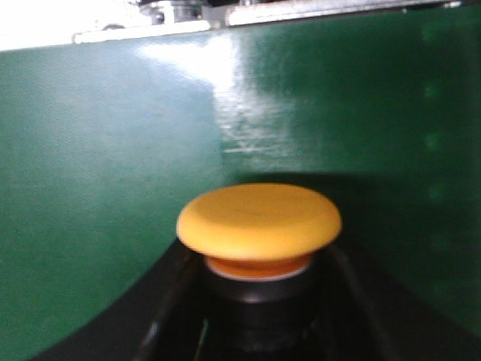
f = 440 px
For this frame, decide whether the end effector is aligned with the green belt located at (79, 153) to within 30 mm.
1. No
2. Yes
1
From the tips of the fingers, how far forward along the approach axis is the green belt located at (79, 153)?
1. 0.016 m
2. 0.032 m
2
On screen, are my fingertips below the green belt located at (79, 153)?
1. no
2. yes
2
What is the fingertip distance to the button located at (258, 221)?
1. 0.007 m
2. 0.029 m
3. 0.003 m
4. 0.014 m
2
